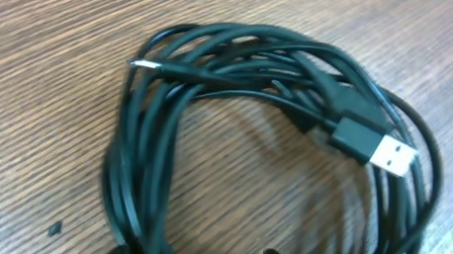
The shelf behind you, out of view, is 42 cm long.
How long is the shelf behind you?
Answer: The shelf behind you is 42 cm long.
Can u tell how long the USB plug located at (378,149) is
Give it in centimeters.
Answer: 2.8 cm
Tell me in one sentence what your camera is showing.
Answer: A coiled black cable with a silver-ended USB plug lies on a brown wood-grain surface.
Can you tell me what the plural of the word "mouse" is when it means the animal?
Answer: The plural of "mouse" is "mice".
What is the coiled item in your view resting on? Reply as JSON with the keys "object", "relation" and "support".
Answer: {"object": "black cable", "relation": "on", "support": "brown wood-grain surface"}
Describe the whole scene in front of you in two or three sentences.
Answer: A black cable is wound into a loose loop on a brown surface with a wood-grain pattern. A plug with a silver metal end sits on the right side of the loop, and a thin, pale metal tip shows at the upper left. The picture is a little blurry.
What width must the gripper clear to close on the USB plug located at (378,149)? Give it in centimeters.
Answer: 1.1 cm
